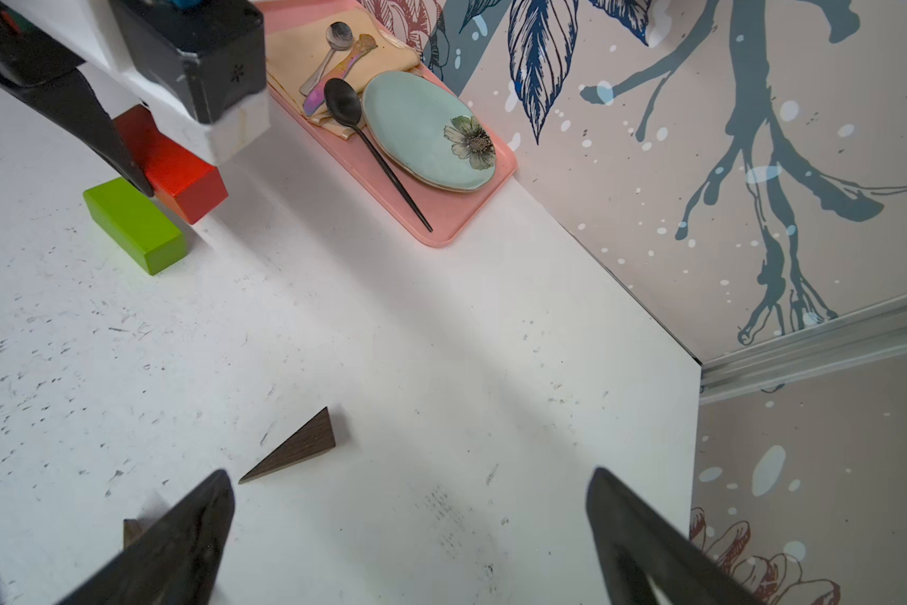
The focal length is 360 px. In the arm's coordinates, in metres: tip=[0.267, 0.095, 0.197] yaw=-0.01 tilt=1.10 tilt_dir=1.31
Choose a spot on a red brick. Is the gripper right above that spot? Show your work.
Red brick: pixel (176, 174)
Going straight down, the gripper lands at: (288, 514)
Gap right in the picture ≈ -0.107 m
Gap up in the picture ≈ 0.145 m
Picture right, in the arm's axes = (cos(yaw), sin(yaw)) = (cos(-0.01), sin(-0.01)) = (1.000, -0.010)
Picture up, in the arm's axes = (-sin(yaw), cos(yaw)) = (0.010, 1.000)
Move = gap right × picture right + gap up × picture up = -0.107 × (1.000, -0.010) + 0.145 × (0.010, 1.000) = (-0.106, 0.146) m
Goal = tip + move = (0.267, 0.095) + (-0.106, 0.146) = (0.161, 0.241) m
Distance to move = √((-0.106)² + 0.146²) = 0.180 m
Lined up (within 0.02 m)? 0.180 ≥ 0.02, so no
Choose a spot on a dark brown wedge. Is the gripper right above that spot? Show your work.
Dark brown wedge: pixel (300, 449)
Going straight down, the gripper lands at: (288, 514)
Gap right in the picture ≈ -0.003 m
Gap up in the picture ≈ 0.033 m
Picture right, in the arm's axes = (cos(yaw), sin(yaw)) = (cos(-0.01), sin(-0.01)) = (1.000, -0.010)
Picture up, in the arm's axes = (-sin(yaw), cos(yaw)) = (0.010, 1.000)
Move = gap right × picture right + gap up × picture up = -0.003 × (1.000, -0.010) + 0.033 × (0.010, 1.000) = (-0.003, 0.033) m
Goal = tip + move = (0.267, 0.095) + (-0.003, 0.033) = (0.264, 0.128) m
Distance to move = √((-0.003)² + 0.033²) = 0.033 m
Lined up (within 0.02 m)? 0.033 ≥ 0.02, so no
